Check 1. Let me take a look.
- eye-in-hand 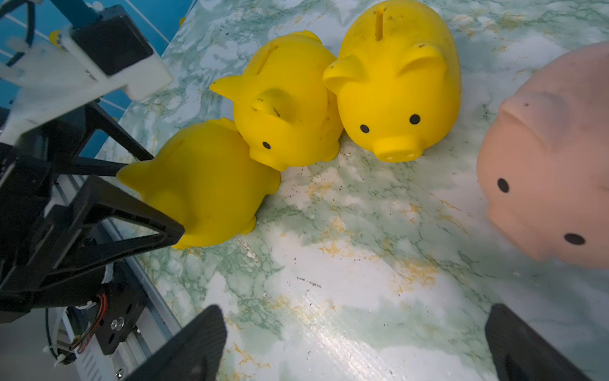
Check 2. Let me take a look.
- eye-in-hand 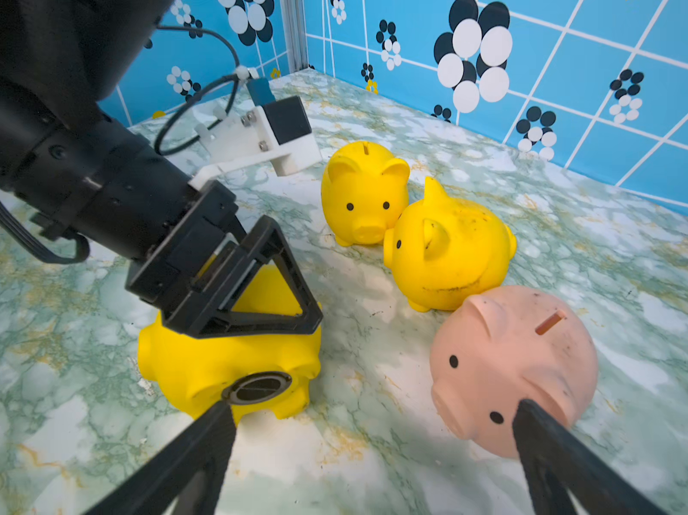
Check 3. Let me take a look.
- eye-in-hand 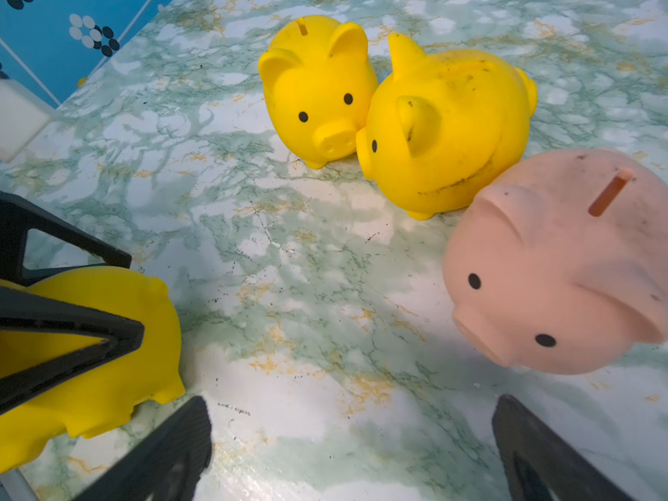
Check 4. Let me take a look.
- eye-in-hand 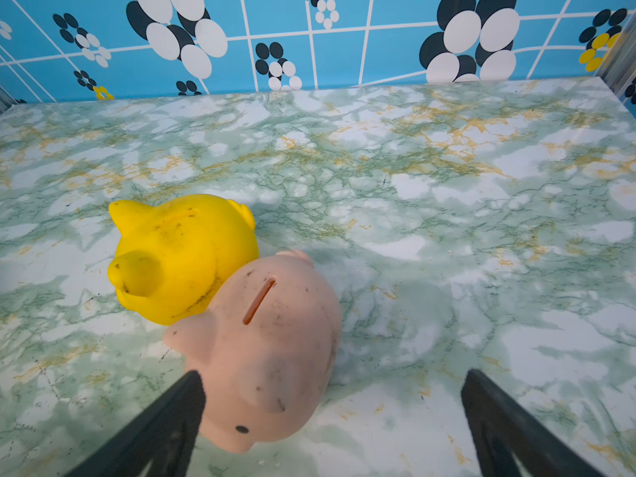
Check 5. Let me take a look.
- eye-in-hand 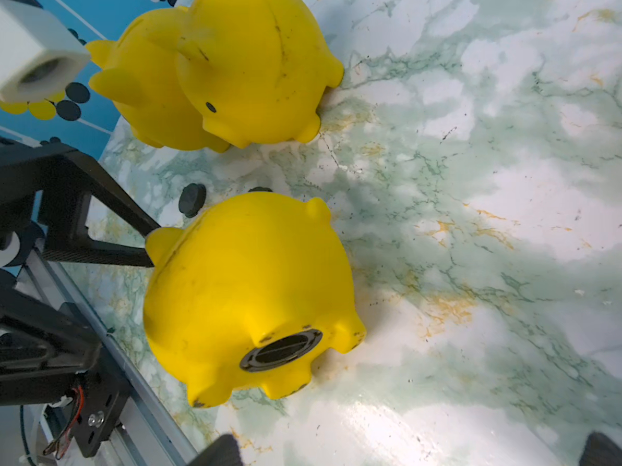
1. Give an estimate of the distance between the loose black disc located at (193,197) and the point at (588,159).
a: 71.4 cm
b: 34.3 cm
b
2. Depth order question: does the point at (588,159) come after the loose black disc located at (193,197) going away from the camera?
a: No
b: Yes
a
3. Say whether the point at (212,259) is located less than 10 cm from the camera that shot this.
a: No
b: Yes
a
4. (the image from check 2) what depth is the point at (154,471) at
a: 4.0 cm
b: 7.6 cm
b
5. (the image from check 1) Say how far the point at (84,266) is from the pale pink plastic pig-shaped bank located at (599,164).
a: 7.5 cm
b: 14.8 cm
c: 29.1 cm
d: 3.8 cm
c
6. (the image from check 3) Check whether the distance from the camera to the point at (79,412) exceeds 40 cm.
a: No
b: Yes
a
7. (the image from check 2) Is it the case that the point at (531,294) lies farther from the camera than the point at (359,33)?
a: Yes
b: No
b
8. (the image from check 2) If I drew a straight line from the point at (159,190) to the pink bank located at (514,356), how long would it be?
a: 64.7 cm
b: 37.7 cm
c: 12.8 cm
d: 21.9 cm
d
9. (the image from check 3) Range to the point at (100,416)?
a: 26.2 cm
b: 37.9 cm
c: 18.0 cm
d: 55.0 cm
c
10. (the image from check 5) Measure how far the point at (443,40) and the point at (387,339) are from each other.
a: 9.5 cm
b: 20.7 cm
b
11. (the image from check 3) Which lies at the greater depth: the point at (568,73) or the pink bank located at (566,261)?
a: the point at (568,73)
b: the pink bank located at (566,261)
a
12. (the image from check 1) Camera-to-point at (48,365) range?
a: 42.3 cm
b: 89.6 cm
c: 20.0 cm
a
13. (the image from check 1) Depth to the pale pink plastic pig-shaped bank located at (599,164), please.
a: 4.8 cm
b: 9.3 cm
b
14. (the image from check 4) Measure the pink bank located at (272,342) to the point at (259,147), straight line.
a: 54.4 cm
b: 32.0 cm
b
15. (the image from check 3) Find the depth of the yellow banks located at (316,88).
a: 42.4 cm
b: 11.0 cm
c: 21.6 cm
c
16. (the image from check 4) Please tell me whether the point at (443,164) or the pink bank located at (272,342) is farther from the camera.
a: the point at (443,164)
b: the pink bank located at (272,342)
a
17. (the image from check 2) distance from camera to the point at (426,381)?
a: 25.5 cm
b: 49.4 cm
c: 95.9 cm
a
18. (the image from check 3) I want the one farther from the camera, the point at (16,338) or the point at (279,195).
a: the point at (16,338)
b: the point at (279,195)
b
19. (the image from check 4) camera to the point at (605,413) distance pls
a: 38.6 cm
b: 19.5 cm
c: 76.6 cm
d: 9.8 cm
b
